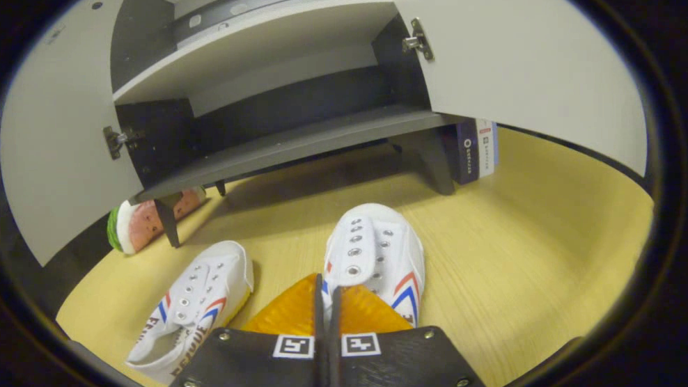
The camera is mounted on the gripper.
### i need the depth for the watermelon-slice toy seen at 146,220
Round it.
32 centimetres.

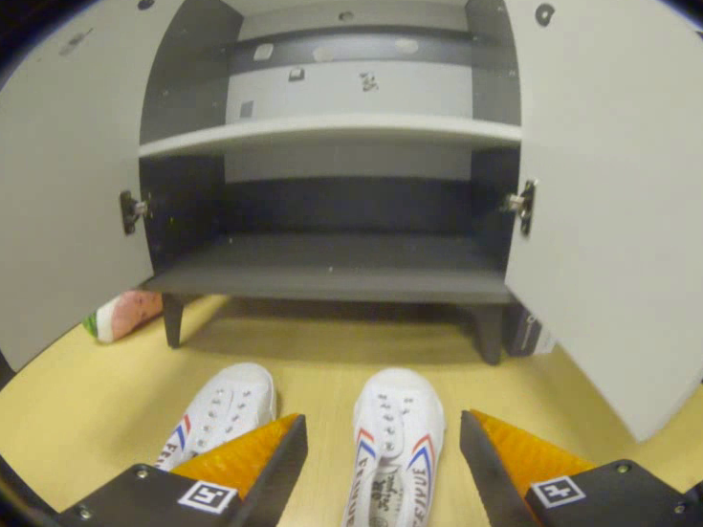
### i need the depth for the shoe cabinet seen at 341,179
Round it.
56 centimetres.

